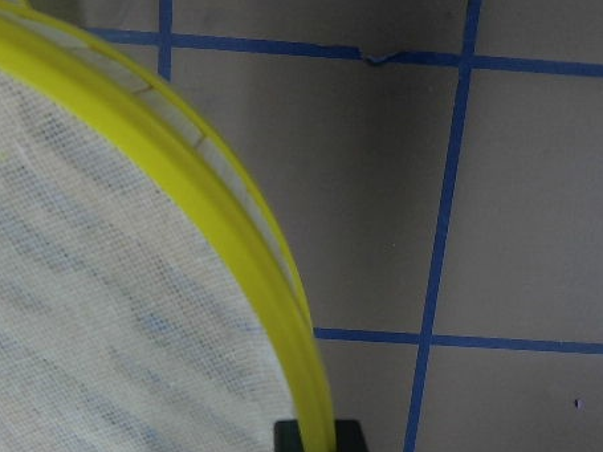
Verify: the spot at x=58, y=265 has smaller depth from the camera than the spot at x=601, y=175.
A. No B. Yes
B
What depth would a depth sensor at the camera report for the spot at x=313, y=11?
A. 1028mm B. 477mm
B
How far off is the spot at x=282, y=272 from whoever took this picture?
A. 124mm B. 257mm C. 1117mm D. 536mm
A
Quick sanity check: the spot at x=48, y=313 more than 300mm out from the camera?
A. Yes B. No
B
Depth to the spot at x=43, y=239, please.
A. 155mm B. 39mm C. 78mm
A
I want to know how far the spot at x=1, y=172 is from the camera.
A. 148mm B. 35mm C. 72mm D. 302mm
A
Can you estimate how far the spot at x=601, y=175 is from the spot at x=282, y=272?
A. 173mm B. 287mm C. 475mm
C
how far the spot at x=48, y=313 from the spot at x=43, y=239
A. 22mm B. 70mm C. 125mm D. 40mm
A
